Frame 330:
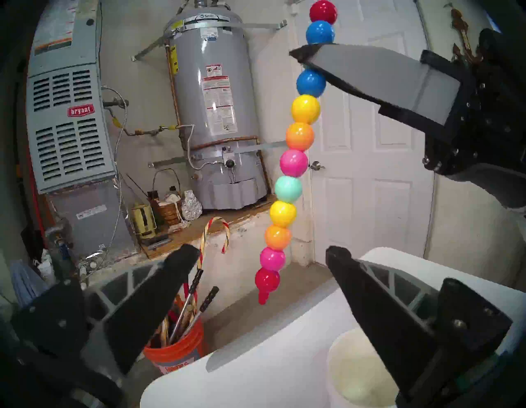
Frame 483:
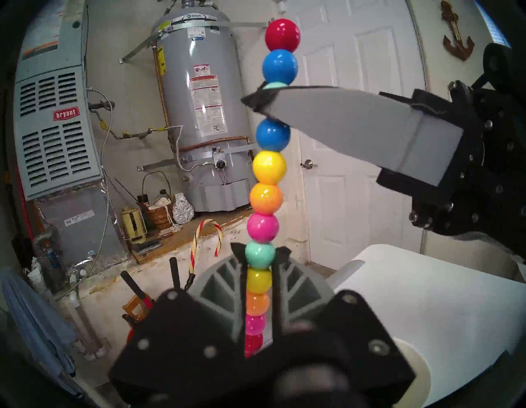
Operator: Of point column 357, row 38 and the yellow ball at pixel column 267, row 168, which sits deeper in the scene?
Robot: point column 357, row 38
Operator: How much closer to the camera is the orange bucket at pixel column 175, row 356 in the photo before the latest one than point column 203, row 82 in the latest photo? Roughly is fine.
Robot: 47 cm
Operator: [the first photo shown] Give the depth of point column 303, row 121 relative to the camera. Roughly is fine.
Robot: 11 cm
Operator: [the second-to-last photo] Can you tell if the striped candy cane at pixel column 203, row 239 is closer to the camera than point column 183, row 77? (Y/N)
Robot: Y
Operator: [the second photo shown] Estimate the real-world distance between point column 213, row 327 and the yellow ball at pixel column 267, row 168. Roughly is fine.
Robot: 7 cm
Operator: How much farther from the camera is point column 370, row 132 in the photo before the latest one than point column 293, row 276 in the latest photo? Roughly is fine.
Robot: 101 cm
